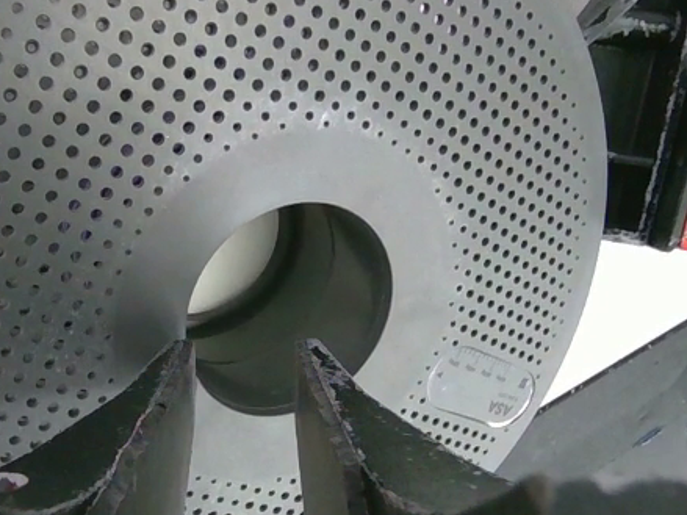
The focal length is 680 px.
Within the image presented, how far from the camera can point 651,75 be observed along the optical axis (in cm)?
21.9

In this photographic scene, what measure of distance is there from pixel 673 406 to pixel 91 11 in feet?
1.300

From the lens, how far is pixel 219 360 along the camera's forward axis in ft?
0.610

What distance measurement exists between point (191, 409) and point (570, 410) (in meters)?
0.281

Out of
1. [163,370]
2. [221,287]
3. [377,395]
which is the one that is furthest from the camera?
[221,287]

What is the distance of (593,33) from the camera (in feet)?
0.706

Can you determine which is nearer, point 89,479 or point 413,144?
point 89,479

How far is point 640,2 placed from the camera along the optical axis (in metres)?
0.213

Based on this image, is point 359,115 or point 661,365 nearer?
point 359,115

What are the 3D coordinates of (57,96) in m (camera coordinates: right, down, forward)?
(-0.055, -0.030, 0.123)

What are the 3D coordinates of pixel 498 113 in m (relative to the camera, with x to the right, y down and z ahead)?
(0.037, -0.035, 0.176)

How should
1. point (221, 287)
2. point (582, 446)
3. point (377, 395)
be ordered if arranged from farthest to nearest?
point (582, 446)
point (221, 287)
point (377, 395)

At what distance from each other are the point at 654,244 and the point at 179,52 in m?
0.151

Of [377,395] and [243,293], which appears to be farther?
[243,293]

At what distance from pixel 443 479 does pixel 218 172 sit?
8.8 cm

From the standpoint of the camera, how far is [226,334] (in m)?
0.198

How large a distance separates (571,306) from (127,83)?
0.481ft

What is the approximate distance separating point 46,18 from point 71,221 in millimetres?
39

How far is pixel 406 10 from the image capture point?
0.154 m

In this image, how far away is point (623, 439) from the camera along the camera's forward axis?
0.399 m

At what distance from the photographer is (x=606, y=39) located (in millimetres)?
218

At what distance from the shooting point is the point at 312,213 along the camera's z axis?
0.642 ft

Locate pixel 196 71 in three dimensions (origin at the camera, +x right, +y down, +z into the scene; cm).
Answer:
(-3.0, -3.7, 13.4)
